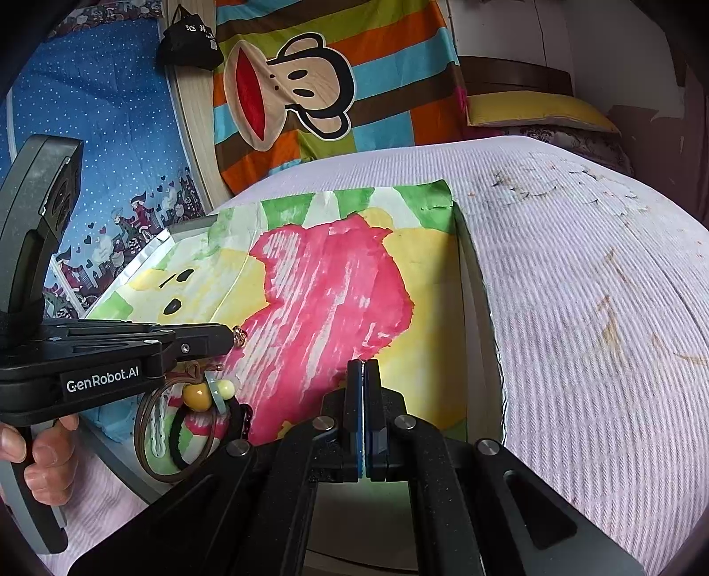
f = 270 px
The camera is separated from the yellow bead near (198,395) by 12 centimetres.
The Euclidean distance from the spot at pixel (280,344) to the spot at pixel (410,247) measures 12 centimetres.
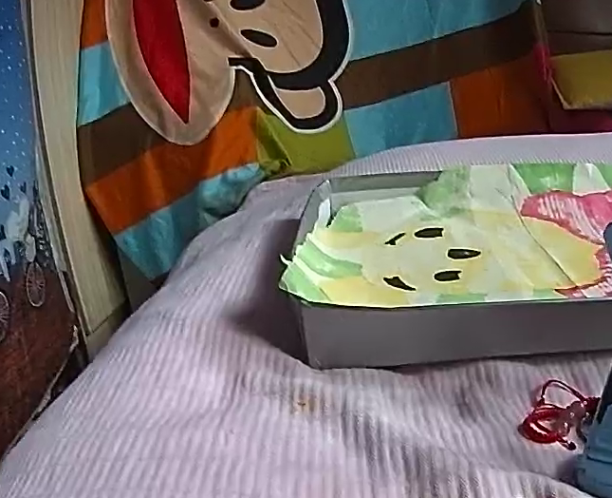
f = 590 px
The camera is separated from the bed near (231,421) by 23 centimetres.
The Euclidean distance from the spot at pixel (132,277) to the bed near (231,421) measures 140 centimetres.
